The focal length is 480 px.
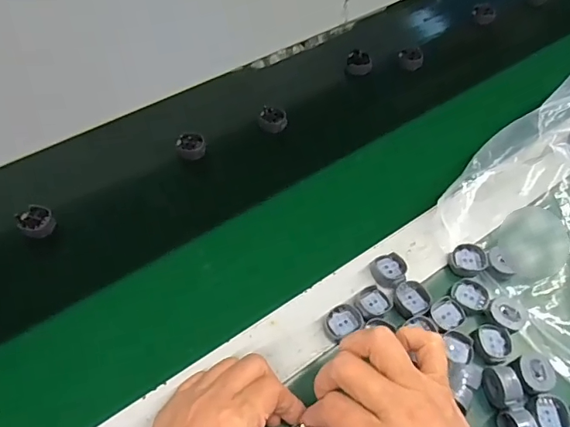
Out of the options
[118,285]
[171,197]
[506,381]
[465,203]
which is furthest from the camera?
[171,197]

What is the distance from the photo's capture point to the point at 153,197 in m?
0.699

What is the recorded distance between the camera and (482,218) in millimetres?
439

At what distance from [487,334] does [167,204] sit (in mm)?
489

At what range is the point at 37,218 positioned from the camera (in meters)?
0.404

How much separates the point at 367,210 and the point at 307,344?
0.202 metres

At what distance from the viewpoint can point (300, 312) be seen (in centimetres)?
37.7

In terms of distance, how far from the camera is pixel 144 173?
2.237 feet

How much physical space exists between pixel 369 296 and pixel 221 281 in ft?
0.431

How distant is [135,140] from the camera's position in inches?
26.13

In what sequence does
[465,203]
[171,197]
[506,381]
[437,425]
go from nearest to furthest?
[437,425] < [506,381] < [465,203] < [171,197]

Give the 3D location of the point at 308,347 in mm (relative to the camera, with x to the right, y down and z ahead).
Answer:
(18, 102, 364)

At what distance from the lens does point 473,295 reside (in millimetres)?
392

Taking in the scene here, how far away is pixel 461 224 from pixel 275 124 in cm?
20.4

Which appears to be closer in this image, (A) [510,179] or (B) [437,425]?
(B) [437,425]

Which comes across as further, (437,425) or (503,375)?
(503,375)

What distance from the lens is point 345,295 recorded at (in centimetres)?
39.1

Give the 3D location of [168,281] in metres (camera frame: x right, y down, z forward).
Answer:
(-0.099, 0.058, 0.402)

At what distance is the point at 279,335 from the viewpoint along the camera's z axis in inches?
14.49

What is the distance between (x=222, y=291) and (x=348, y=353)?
0.538 ft

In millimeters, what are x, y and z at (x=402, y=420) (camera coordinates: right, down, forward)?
(64, 114, 265)

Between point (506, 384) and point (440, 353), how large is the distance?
8.2cm

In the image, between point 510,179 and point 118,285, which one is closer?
point 118,285
